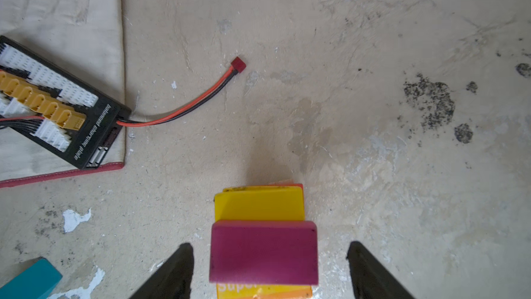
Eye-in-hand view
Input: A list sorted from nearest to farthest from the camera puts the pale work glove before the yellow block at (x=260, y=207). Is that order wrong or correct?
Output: wrong
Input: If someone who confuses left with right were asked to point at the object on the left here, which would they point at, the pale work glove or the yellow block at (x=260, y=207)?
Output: the yellow block
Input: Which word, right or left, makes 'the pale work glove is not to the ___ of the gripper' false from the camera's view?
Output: left
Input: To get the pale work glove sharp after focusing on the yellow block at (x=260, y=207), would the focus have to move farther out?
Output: yes
